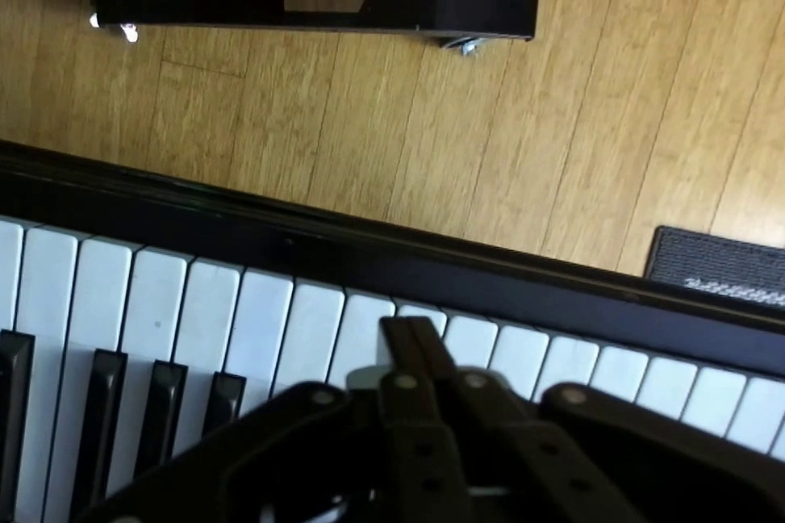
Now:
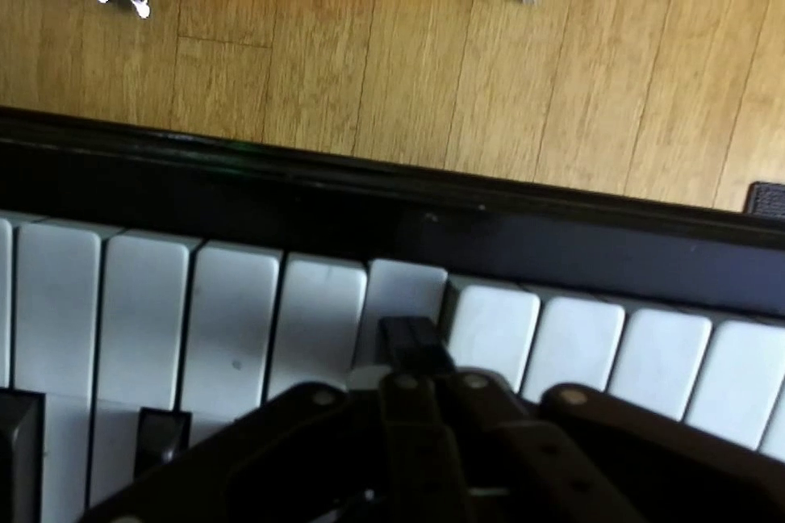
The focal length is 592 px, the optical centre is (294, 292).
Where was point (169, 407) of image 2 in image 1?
[114, 349]
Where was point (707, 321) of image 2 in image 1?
[443, 315]
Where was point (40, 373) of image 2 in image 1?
[33, 323]
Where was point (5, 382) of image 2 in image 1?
[10, 327]
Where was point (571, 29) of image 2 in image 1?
[507, 82]
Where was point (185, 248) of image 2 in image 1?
[130, 250]
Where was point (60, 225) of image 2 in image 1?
[52, 231]
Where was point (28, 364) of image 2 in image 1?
[26, 317]
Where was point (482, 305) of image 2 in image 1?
[309, 297]
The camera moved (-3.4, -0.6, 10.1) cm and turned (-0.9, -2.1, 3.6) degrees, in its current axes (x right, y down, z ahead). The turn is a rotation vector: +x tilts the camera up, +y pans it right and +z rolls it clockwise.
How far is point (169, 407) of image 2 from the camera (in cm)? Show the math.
Same point in image 1: (114, 349)
Lens distortion: small
Without the rotation = (114, 349) rotated by (0.9, 2.1, -3.6) degrees = (141, 349)
Disparity in y = 349 − 407 = -58 px
Pixels from centre = 349 − 292 = 57 px
Depth = (focal length × move down − pixels from centre × move ahead) ÷ disparity = (592 × (-0.6) − 57 × 10.1) ÷ (-58) = (-355.2 − 575.7) ÷ (-58) = -930.9 ÷ (-58) = 16.1 cm
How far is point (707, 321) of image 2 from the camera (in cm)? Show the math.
Same point in image 1: (443, 315)
Lens distortion: small
Without the rotation = (443, 315) rotated by (0.9, 2.1, -3.6) degrees = (467, 296)
Disparity in x = 467 − 707 = -240 px
Pixels from centre = 467 − 294 = 173 px
Depth = (focal length × move right − pixels from centre × move ahead) ÷ disparity = (592 × (-3.4) − 173 × 10.1) ÷ (-240) = (-2012.8 − 1747.3) ÷ (-240) = -3760.1 ÷ (-240) = 15.7 cm
